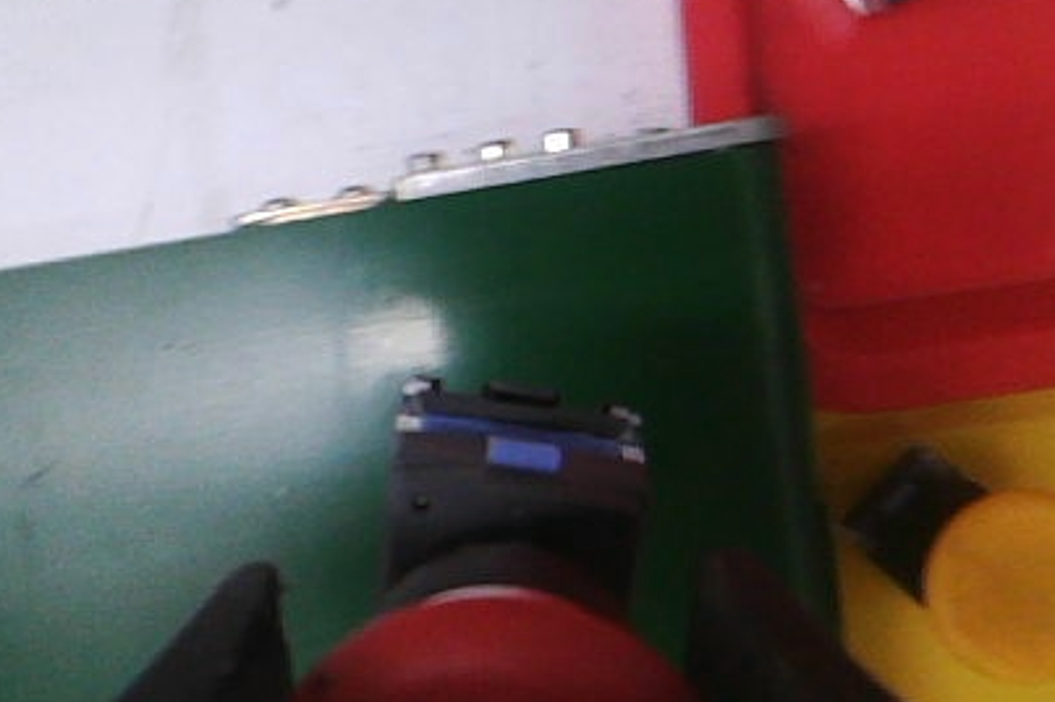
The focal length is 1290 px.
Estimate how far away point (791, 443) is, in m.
0.26
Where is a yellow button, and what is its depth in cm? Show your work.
Position in the image: (1022, 567)
Opposite edges: (1023, 491), (1023, 679)
Apparent size = 679 - 491 = 188 px
True size ≈ 3.6 cm
Distance = focal length × true size / apparent size = 1290 × 3.6 / 188 = 24.7 cm
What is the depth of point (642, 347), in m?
0.26
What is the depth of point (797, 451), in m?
0.26
